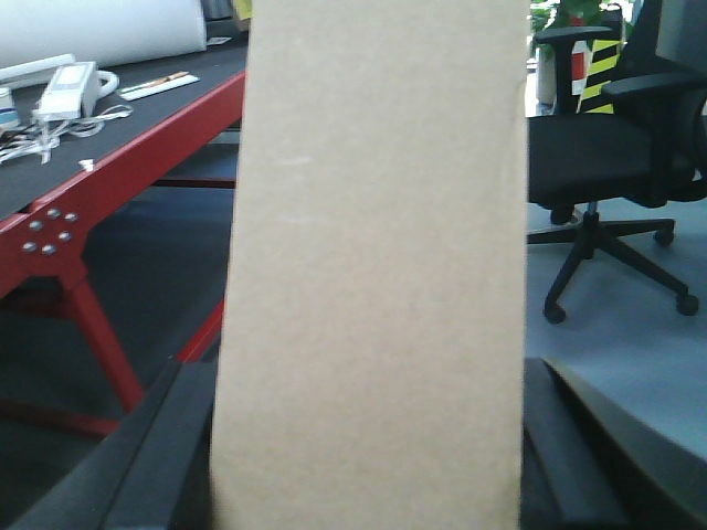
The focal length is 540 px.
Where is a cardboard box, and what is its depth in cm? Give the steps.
Location: (375, 266)
Edge pixels: (230, 263), (525, 267)
Span in the image = sqrt((525 - 230)^2 + (267 - 263)^2) = 295 px
True span: about 4.6 cm
Distance from the camera = focal length * true span / span in the image = 540 * 4.6 / 295 = 8.4 cm
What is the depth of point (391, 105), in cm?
8.9
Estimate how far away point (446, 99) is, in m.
0.089
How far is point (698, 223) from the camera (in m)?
1.950
